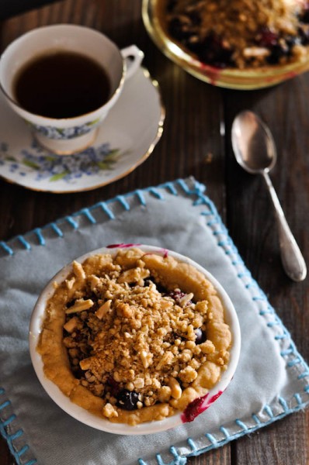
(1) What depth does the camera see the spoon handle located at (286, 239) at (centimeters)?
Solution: 63.6
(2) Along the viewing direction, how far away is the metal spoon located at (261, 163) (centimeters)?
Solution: 66.9
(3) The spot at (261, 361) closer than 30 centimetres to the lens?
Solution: Nope.
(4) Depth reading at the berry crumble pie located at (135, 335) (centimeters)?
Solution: 53.5
